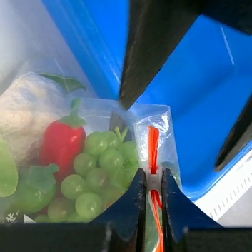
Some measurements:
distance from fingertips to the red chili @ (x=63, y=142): 10.3 centimetres
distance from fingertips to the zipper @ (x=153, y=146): 1.5 centimetres
